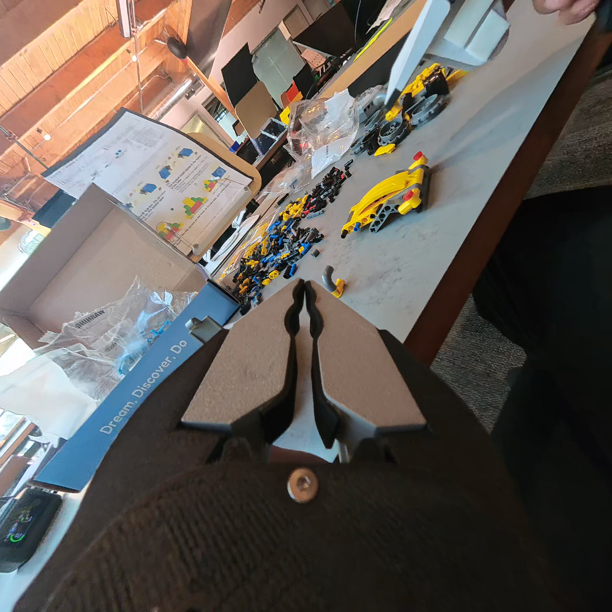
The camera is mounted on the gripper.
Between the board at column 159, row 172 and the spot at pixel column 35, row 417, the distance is 0.579 meters.
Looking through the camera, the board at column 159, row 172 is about 0.628 meters away.
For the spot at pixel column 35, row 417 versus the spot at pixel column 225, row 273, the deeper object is the spot at pixel column 225, row 273.
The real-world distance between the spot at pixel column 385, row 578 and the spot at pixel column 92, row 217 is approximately 0.706 meters.
